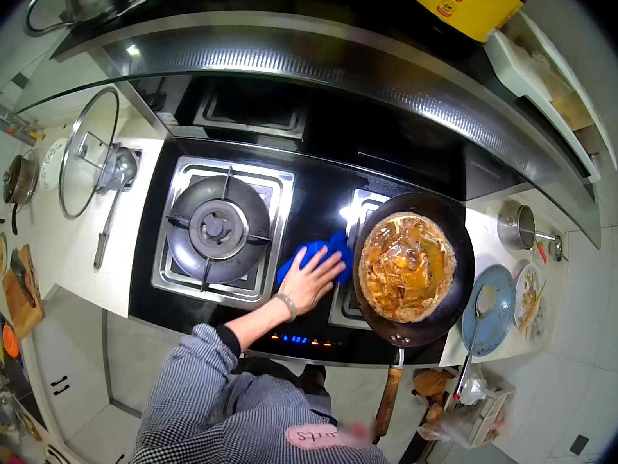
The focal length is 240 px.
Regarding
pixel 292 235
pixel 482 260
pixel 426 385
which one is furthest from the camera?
pixel 426 385

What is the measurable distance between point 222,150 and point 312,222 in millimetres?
297

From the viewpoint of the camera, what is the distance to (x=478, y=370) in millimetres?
845

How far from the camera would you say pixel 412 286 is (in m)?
0.496

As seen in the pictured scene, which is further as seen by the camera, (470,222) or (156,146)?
(470,222)

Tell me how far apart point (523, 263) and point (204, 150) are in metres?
1.124

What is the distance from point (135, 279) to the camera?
0.492 metres

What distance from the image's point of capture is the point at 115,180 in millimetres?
488

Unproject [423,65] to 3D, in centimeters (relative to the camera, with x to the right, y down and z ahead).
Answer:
(9.6, -13.8, 14.7)

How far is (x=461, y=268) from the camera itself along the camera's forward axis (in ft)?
1.635

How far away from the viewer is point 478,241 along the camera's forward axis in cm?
63.3

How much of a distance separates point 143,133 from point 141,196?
210 mm

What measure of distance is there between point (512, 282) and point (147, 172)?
1.148m

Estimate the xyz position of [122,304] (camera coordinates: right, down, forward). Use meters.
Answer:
(-0.485, 0.184, 0.468)

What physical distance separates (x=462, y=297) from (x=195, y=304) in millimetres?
635

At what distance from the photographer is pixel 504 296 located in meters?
0.574

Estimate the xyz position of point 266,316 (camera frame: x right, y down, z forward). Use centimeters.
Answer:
(-8.1, 16.1, 43.5)

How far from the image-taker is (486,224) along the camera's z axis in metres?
0.642

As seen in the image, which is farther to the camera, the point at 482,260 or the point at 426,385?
the point at 426,385

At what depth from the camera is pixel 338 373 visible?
1.263 metres

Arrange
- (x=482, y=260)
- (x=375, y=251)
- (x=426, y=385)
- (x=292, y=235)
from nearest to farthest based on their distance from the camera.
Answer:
(x=375, y=251)
(x=292, y=235)
(x=482, y=260)
(x=426, y=385)

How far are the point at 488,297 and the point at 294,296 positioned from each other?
613 millimetres

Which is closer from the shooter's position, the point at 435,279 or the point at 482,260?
the point at 435,279
